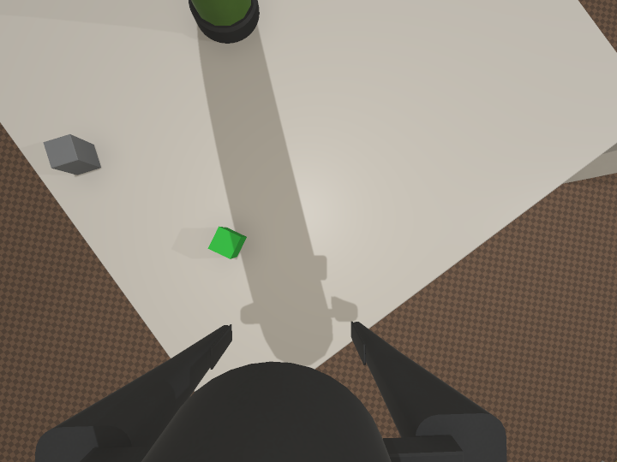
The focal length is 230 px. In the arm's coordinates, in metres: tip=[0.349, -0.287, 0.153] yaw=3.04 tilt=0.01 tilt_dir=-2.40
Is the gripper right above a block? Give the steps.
Block: pixel (72, 155)
Spot straight below the gripper: (297, 284)
Error right in the image ≈ -0.268 m
Error up in the image ≈ 0.169 m
Image right, in the arm's axes = (cos(yaw), sin(yaw)) = (cos(3.04), sin(3.04)) = (-0.995, 0.101)
Image up, in the arm's axes = (-sin(yaw), cos(yaw)) = (-0.101, -0.995)
Move = error right · image right + error up · image up = -0.268 · (-0.995, 0.101) + 0.169 · (-0.101, -0.995) = (0.250, -0.195) m
Target = tip + move = (0.349, -0.287) + (0.250, -0.195) = (0.599, -0.482) m
Distance to move = √(0.250² + (-0.195)²) = 0.317 m
Lined up (within 0.02 m)? 0.317 ≥ 0.02, so no
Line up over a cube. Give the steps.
Cube: pixel (227, 242)
Spot straight below the gripper: (297, 284)
Error right in the image ≈ -0.084 m
Error up in the image ≈ 0.060 m
Image right, in the arm's axes = (cos(yaw), sin(yaw)) = (cos(3.04), sin(3.04)) = (-0.995, 0.101)
Image up, in the arm's axes = (-sin(yaw), cos(yaw)) = (-0.101, -0.995)
Move = error right · image right + error up · image up = -0.084 · (-0.995, 0.101) + 0.060 · (-0.101, -0.995) = (0.078, -0.068) m
Target = tip + move = (0.349, -0.287) + (0.078, -0.068) = (0.427, -0.355) m
Distance to move = √(0.078² + (-0.068)²) = 0.103 m
Lined up before the move (within 0.02 m)? 0.103 ≥ 0.02, so no
